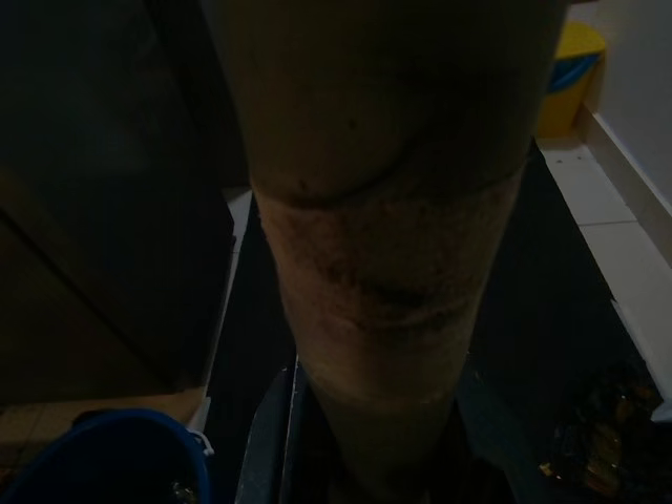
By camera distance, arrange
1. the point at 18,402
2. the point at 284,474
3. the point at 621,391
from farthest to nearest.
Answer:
the point at 18,402, the point at 621,391, the point at 284,474

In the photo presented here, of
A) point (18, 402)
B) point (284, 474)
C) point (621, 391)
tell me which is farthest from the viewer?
point (18, 402)

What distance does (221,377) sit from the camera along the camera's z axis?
88.6cm

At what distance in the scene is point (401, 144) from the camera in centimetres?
7.3

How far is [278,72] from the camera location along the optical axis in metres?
0.071

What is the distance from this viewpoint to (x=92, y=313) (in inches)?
25.49

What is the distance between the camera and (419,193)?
8.0cm

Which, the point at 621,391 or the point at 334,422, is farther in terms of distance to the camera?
the point at 621,391

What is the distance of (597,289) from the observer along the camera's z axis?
898 mm

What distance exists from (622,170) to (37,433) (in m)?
1.434

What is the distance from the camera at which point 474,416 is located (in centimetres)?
6.7

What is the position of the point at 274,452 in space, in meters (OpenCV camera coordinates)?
(-0.010, 0.032, 0.066)

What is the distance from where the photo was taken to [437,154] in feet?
0.244

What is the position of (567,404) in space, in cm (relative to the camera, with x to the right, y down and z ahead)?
(40.6, 27.7, 74.6)

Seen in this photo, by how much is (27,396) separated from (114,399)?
176 mm

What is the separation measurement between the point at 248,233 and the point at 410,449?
43.53 inches

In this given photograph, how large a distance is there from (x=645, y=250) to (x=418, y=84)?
1.107m

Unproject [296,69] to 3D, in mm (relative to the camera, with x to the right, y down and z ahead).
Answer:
(-7, -29, 69)

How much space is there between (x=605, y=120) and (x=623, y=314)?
21.76 inches

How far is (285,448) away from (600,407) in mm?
807

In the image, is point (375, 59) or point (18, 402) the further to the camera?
point (18, 402)

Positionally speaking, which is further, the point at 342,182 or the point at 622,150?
the point at 622,150

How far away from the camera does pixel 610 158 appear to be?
108.9 centimetres
